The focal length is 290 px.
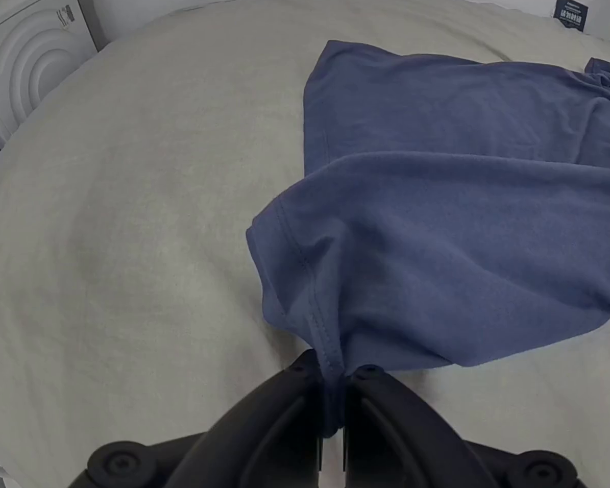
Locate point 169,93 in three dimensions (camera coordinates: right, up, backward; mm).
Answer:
(-180, 190, -318)

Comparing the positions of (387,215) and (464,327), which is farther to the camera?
(387,215)

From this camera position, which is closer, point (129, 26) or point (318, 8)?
point (318, 8)

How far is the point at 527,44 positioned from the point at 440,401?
610mm

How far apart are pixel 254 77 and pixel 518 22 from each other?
28.31 inches

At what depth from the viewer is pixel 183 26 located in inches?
22.02

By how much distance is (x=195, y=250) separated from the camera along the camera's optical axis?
0.18 metres

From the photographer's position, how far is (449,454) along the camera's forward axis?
0.05 meters

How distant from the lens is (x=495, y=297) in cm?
13.3

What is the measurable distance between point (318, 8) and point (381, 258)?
0.61 m

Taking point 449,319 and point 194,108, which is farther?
point 194,108

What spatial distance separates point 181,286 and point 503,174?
0.713 feet

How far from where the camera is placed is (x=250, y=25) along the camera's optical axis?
451 mm

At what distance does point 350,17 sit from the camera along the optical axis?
1.380 ft

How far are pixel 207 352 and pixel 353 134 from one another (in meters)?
0.18

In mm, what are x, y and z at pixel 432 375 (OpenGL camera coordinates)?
(61, -67, -125)

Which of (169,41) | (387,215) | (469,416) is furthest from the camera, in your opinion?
(169,41)

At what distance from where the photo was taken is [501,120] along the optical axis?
0.20 meters

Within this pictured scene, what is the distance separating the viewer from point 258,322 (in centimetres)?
15.1

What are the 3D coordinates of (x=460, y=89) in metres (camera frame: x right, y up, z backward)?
(0.154, 0.157, -0.235)

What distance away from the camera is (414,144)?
20.1 centimetres

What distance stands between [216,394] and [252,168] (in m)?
0.16

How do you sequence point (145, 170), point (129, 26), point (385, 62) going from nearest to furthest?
point (145, 170)
point (385, 62)
point (129, 26)
